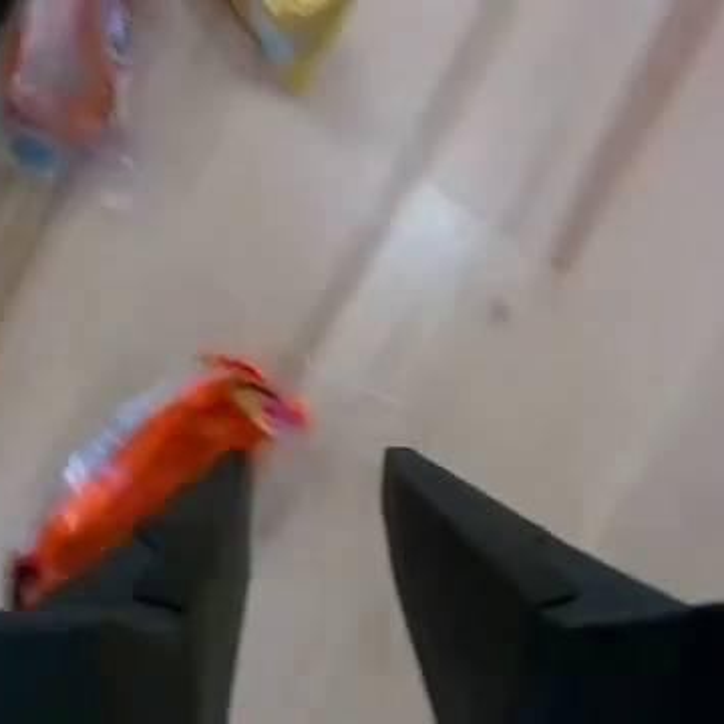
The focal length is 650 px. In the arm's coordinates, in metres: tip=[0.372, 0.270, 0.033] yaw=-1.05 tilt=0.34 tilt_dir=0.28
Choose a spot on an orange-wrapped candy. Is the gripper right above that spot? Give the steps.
Orange-wrapped candy: pixel (218, 415)
Going straight down, the gripper lands at: (295, 446)
Gap right in the picture ≈ -0.018 m
Gap up in the picture ≈ 0.008 m
Picture right, in the arm's axes = (cos(yaw), sin(yaw)) = (cos(-1.05), sin(-1.05)) = (0.498, -0.867)
Picture up, in the arm's axes = (-sin(yaw), cos(yaw)) = (0.867, 0.498)
Move = gap right × picture right + gap up × picture up = -0.018 × (0.498, -0.867) + 0.008 × (0.867, 0.498) = (-0.002, 0.020) m
Target = tip + move = (0.372, 0.270) + (-0.002, 0.020) = (0.370, 0.290) m
Length of the move = √((-0.002)² + 0.020²) = 0.02010 m
Lined up (within 0.02 m)? 0.02010 ≥ 0.02, so no
